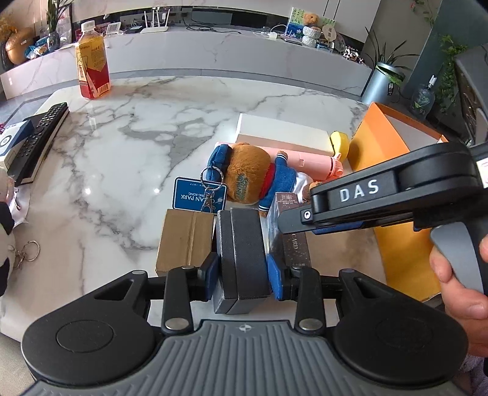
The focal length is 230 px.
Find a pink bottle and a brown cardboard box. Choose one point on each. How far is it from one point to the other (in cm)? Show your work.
Pink bottle: pixel (322, 168), depth ≈ 28.9 cm
Brown cardboard box: pixel (185, 244), depth ≈ 17.2 cm
Gap across the image ≈ 16.9 cm
Depth gap = 28.9 − 17.2 = 11.7 cm
Total distance = √(gap across the image² + depth gap²) = √(16.9² + 11.7²) = 20.6 cm
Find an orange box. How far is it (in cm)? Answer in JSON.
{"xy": [387, 134], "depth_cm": 26.4}
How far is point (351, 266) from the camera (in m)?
0.249
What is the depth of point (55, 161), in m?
0.267
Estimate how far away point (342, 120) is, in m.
0.469
